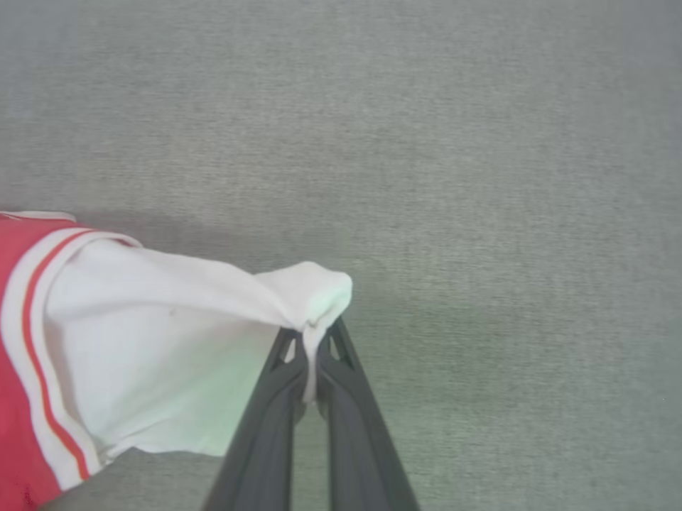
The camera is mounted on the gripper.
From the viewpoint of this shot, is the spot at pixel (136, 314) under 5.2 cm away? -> No
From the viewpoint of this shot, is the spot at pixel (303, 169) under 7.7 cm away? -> No
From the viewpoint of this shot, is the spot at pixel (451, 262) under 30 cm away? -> Yes
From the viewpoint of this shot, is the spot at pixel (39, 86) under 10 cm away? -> No
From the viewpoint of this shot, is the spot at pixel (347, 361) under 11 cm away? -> Yes
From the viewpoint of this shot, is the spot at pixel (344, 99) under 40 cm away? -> Yes
